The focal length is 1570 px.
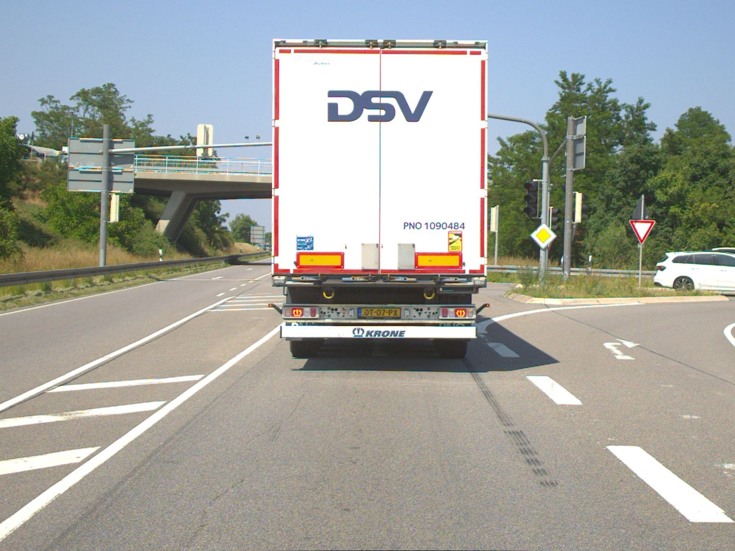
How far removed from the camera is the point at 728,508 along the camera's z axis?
944 cm

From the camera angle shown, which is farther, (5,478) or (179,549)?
(5,478)

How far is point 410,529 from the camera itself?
27.9 feet

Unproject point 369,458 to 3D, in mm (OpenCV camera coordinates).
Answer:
(16, 1295, 11192)

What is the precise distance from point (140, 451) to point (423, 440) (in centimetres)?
218

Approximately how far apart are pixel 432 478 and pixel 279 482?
39.6 inches

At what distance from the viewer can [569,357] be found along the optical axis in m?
21.8

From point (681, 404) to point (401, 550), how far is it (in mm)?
8178

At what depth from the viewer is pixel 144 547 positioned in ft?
26.1

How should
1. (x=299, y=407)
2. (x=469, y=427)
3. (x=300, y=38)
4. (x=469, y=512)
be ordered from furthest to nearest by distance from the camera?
1. (x=300, y=38)
2. (x=299, y=407)
3. (x=469, y=427)
4. (x=469, y=512)

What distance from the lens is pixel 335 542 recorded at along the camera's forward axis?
26.8 feet

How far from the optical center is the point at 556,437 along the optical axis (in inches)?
497

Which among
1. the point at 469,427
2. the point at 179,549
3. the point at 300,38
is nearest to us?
the point at 179,549

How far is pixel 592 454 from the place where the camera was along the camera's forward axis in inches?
461

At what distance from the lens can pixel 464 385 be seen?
18.0m

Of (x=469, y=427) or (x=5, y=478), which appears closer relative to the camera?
(x=5, y=478)

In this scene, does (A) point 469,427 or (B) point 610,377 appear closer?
(A) point 469,427

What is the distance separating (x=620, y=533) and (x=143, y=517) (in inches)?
104

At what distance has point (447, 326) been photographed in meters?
21.0

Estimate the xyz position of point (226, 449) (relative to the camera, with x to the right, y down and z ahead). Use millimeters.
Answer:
(-1042, 1281, 11675)

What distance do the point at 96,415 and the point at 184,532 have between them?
5601 millimetres

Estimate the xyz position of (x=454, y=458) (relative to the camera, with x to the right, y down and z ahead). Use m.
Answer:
(0.63, 1.32, 11.44)

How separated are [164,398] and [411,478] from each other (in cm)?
562
